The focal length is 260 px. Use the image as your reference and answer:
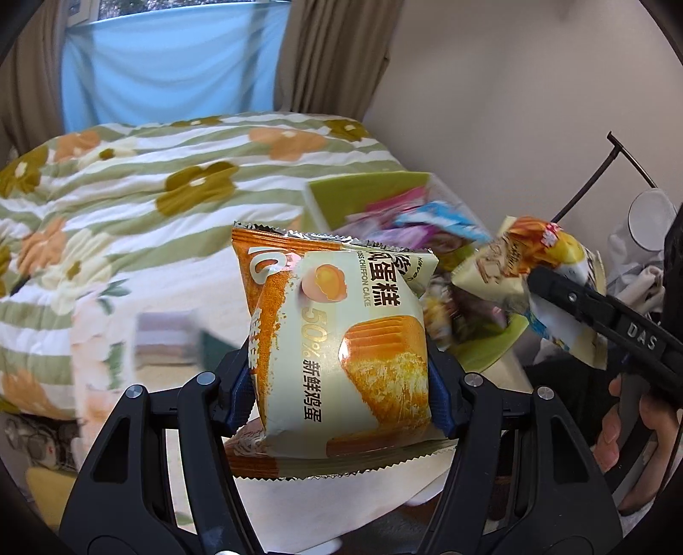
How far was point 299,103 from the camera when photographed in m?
1.198

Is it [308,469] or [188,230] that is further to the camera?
[188,230]

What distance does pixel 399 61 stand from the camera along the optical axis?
3.326 ft

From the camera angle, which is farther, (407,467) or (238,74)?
(238,74)

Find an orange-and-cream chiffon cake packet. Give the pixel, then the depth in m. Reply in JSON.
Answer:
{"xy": [341, 354], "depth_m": 0.079}

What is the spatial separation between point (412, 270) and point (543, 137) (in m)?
0.899

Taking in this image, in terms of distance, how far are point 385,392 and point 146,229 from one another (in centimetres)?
74.0

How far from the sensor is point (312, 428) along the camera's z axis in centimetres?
6.9

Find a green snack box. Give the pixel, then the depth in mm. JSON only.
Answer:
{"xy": [491, 342], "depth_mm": 292}

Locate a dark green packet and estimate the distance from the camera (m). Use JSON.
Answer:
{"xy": [217, 348], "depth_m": 0.292}

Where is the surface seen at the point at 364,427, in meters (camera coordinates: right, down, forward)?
(0.007, 0.053, 0.072)

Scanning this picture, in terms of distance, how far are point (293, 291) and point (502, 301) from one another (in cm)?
13.8

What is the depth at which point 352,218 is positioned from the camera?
417 mm

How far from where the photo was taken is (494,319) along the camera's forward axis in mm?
298

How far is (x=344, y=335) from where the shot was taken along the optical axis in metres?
0.083

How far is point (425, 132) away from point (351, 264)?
1.167 metres

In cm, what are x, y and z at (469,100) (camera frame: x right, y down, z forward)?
(49.9, -62.9, 79.6)

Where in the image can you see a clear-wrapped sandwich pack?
(164, 337)

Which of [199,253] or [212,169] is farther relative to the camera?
[212,169]

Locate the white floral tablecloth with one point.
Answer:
(106, 333)

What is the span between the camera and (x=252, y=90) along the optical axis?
1.154 metres

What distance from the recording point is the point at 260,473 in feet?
0.235

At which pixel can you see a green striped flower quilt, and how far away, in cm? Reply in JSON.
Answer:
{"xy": [170, 171], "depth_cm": 68.1}
